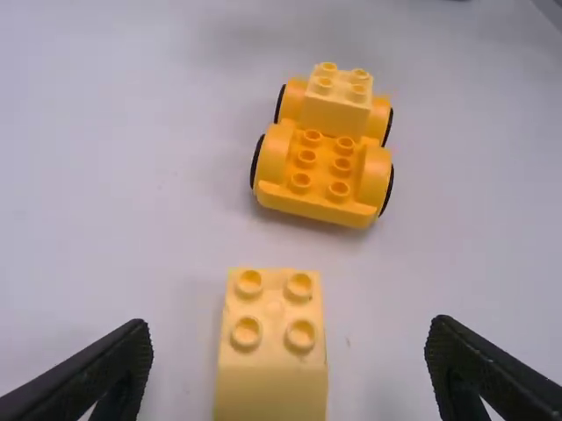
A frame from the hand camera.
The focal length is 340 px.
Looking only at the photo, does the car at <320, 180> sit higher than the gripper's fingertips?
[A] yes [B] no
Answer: [A] yes
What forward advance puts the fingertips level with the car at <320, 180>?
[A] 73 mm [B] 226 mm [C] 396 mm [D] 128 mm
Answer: [A] 73 mm
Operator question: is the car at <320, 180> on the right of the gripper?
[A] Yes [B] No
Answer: [A] Yes
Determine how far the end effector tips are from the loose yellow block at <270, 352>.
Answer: 11 mm
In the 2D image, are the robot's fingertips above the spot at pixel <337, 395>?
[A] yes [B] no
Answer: [A] yes
